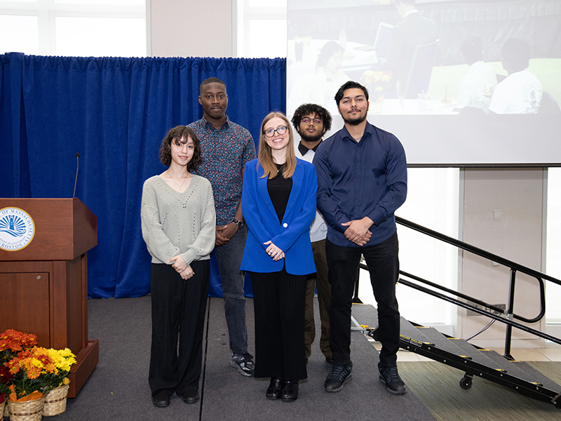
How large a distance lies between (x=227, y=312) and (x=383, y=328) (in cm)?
88

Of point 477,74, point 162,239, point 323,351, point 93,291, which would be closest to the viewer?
point 162,239

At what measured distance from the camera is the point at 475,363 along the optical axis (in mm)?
2983

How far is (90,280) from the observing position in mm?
4186

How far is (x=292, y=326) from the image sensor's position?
1981 millimetres

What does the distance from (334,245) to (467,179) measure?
3023 mm

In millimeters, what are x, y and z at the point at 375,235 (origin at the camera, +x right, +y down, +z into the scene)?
(496, 130, 2089)

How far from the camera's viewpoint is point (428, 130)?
3.27 meters

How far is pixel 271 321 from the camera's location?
6.56 feet

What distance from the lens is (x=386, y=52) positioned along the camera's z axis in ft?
10.7

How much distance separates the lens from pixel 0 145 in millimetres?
4125

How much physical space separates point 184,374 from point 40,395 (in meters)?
0.61

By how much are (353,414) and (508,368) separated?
226 cm

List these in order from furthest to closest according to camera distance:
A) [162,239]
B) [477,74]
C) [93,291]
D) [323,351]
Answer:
[93,291]
[477,74]
[323,351]
[162,239]

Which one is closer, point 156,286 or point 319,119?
point 156,286

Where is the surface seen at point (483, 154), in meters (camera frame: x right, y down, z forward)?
(1.66, -0.46, 3.28)

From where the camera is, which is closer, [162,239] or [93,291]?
[162,239]

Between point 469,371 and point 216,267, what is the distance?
8.26 ft

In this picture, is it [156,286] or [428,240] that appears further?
[428,240]

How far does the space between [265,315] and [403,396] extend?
0.82 m

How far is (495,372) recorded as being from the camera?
9.99ft

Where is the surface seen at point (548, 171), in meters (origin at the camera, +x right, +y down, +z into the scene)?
(3.10, -0.45, 4.61)

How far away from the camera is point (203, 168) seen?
2.30 meters
